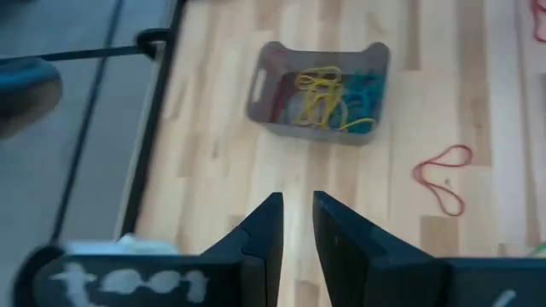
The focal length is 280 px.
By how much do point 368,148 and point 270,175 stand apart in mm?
165

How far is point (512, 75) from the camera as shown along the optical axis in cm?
39.5

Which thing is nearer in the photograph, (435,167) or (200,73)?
(435,167)

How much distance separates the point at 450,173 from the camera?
1.272ft

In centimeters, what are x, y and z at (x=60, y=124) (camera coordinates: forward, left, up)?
(202.7, 158.6, 23.9)

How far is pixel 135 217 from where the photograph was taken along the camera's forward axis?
1.740 ft

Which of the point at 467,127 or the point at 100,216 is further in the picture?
the point at 100,216

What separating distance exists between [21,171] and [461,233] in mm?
2702

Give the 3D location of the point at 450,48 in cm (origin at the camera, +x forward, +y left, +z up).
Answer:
(43.2, -27.8, 17.1)

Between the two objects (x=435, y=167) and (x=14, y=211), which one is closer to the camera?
(x=435, y=167)

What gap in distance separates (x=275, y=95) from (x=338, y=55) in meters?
0.121

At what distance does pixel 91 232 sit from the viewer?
5.538 ft

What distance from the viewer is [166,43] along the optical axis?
0.607m

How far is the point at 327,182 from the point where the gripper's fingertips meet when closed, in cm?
33.8

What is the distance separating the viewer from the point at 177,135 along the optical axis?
0.552 m

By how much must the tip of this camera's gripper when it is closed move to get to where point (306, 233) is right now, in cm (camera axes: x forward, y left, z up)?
(31.9, -3.9, -10.0)

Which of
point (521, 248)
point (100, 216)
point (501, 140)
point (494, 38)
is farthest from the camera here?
point (100, 216)

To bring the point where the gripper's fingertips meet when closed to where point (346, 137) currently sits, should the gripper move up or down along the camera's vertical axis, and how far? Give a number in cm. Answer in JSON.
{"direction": "up", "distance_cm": 4.6}

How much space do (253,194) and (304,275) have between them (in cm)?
15.3

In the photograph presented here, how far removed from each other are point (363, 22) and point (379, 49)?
0.120 meters

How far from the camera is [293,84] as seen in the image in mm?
496

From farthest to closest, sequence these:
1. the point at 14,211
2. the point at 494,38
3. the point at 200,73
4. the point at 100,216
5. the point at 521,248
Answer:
1. the point at 14,211
2. the point at 100,216
3. the point at 200,73
4. the point at 494,38
5. the point at 521,248

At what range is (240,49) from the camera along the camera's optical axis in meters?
0.559

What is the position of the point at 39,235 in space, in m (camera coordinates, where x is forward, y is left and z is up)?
(1.814, 1.561, -0.529)

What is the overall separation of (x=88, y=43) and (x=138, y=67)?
2.136 ft

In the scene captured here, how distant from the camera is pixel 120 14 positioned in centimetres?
213.0

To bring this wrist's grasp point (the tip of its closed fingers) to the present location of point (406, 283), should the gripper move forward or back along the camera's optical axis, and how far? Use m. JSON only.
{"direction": "back", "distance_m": 0.064}
